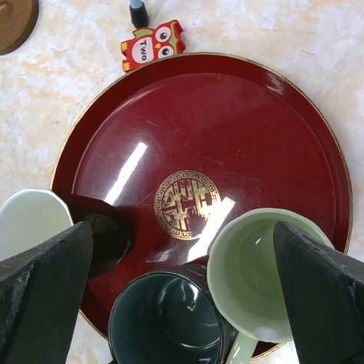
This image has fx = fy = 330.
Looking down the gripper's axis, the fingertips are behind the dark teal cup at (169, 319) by 2.4 cm.
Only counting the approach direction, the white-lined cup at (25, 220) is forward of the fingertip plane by 6.2 cm.
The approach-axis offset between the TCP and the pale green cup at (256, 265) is 5.7 cm.
